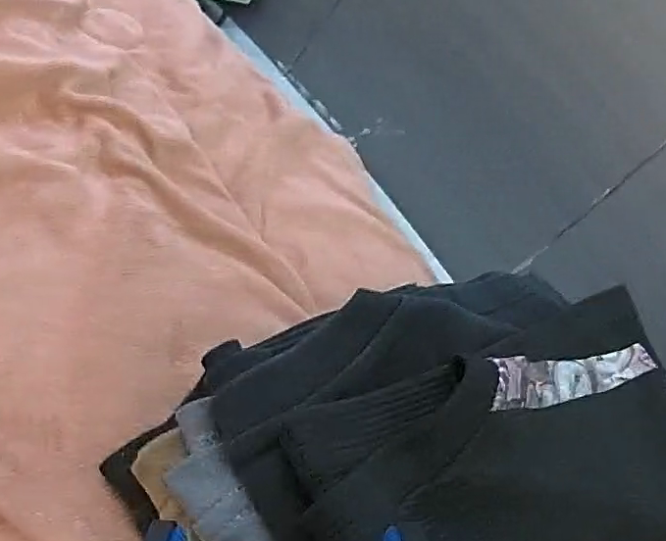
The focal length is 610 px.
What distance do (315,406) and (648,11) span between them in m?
1.062

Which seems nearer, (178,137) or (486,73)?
(178,137)

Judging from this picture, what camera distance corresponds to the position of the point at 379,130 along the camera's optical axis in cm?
132.7

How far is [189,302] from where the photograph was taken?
0.866ft

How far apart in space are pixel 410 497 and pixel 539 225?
105.8 centimetres

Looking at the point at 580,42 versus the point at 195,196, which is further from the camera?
the point at 580,42

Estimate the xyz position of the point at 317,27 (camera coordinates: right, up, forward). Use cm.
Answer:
(-2.7, 57.6, 134.6)

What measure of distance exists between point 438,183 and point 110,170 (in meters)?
1.050

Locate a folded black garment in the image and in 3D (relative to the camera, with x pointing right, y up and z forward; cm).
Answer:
(573, 485), at (10.1, -8.4, 22.4)

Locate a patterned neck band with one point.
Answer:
(573, 379)

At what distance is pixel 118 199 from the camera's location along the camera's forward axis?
0.912 ft

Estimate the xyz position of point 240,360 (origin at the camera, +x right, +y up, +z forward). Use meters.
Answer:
(-0.030, -0.029, 0.196)

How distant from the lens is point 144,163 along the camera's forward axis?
0.981 feet

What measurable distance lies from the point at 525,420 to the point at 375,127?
46.09 inches

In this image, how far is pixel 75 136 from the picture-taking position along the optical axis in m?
0.287

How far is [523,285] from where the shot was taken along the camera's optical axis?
33.8cm

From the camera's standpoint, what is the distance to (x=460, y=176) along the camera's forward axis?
123.4cm

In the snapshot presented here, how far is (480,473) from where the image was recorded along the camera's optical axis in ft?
0.654

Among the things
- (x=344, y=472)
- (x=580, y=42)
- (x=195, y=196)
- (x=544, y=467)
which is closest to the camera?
(x=344, y=472)
